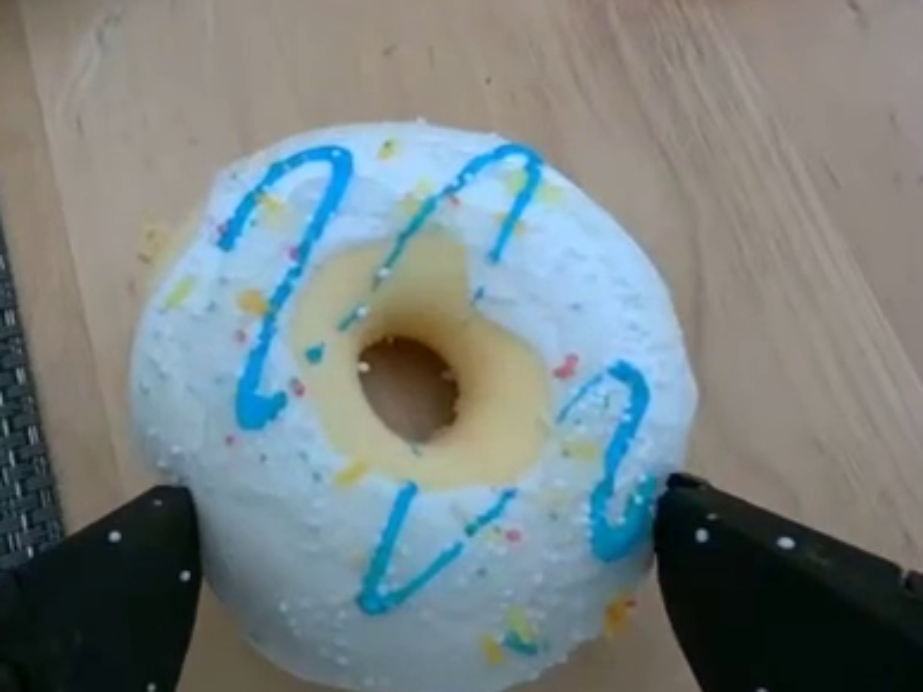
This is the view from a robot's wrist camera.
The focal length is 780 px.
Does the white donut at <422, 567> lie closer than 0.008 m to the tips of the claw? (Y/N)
N
